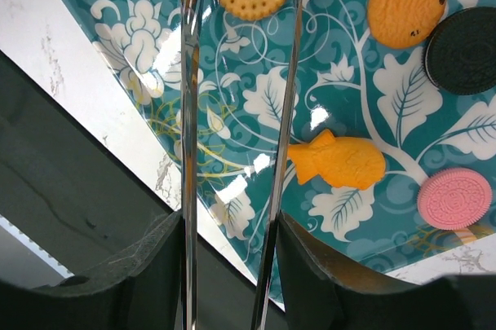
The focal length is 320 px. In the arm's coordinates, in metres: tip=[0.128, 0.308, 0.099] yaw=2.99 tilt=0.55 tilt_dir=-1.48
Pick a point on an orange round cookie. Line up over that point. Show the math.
Orange round cookie: pixel (406, 7)
Spot straight below the gripper: (247, 165)
Gap right in the image ≈ 0.088 m
Gap up in the image ≈ 0.097 m
Image right, in the arm's axes = (cos(yaw), sin(yaw)) = (cos(2.99), sin(2.99)) = (-0.989, 0.151)
Image up, in the arm's axes = (-sin(yaw), cos(yaw)) = (-0.151, -0.989)
Move = gap right × image right + gap up × image up = 0.088 × (-0.989, 0.151) + 0.097 × (-0.151, -0.989) = (-0.102, -0.083) m
Goal = tip + move = (0.128, 0.308) + (-0.102, -0.083) = (0.026, 0.225) m
Length of the move = √((-0.102)² + (-0.083)²) = 0.132 m
Lined up to begin with (within 0.02 m)? 0.132 ≥ 0.02, so no
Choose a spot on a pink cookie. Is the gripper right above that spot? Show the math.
Pink cookie: pixel (455, 198)
Spot straight below the gripper: (247, 165)
Gap right in the image ≈ 0.140 m
Gap up in the image ≈ -0.016 m
Image right, in the arm's axes = (cos(yaw), sin(yaw)) = (cos(2.99), sin(2.99)) = (-0.989, 0.151)
Image up, in the arm's axes = (-sin(yaw), cos(yaw)) = (-0.151, -0.989)
Move = gap right × image right + gap up × image up = 0.140 × (-0.989, 0.151) + (-0.016) × (-0.151, -0.989) = (-0.136, 0.037) m
Goal = tip + move = (0.128, 0.308) + (-0.136, 0.037) = (-0.008, 0.345) m
Length of the move = √((-0.136)² + 0.037²) = 0.141 m
Lined up (within 0.02 m)? 0.141 ≥ 0.02, so no
